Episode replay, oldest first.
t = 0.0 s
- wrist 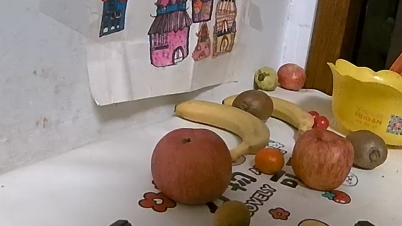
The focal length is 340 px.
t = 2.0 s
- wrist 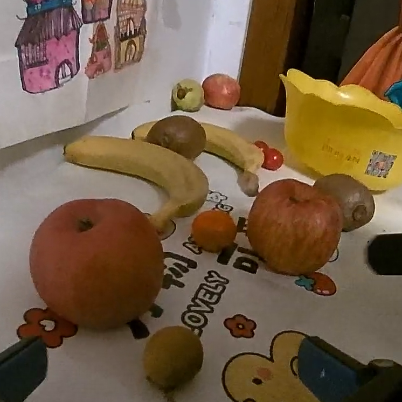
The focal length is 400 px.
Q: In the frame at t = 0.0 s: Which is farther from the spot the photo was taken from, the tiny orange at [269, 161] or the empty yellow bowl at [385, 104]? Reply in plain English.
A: Comparing the empty yellow bowl at [385, 104] and the tiny orange at [269, 161], the more distant object is the empty yellow bowl.
